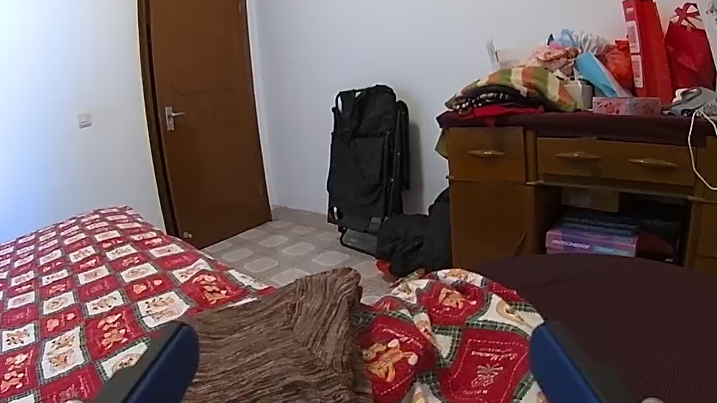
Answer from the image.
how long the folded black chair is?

Physically, the folded black chair is about 2.7 ft in length.

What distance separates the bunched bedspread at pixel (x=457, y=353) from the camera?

The camera is separated from the bunched bedspread by 1.3 ft.

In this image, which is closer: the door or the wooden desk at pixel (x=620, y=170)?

Of the wooden desk and the door, the one nearer the lens is the wooden desk.

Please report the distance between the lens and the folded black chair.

Looking through the camera, the folded black chair is about 7.1 ft away.

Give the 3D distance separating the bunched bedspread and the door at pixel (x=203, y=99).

In the real scene, the bunched bedspread and the door are separated by 8.9 ft, point to point.

